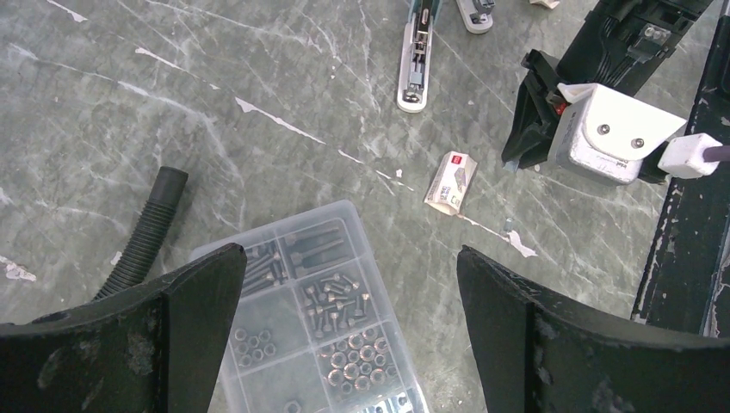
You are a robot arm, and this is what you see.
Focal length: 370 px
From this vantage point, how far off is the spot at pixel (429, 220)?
0.351 meters
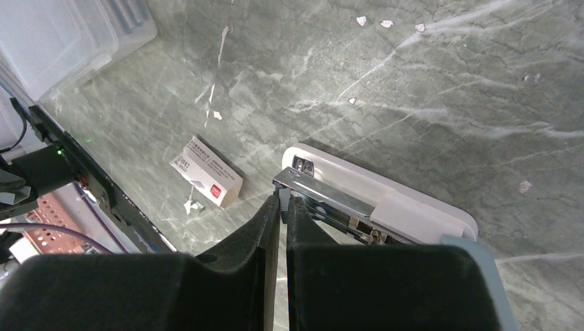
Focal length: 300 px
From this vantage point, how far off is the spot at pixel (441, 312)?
0.029 meters
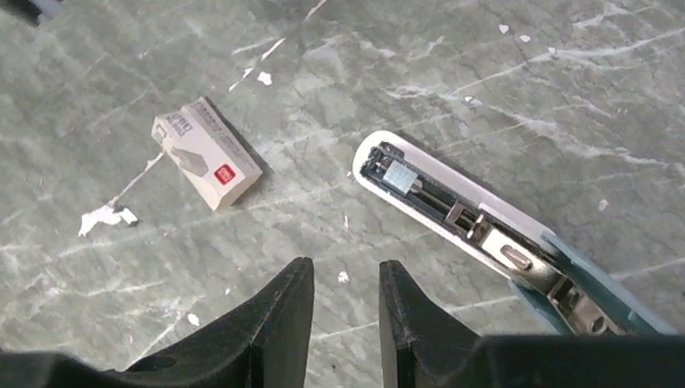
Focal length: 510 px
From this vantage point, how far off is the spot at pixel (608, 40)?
0.222 meters
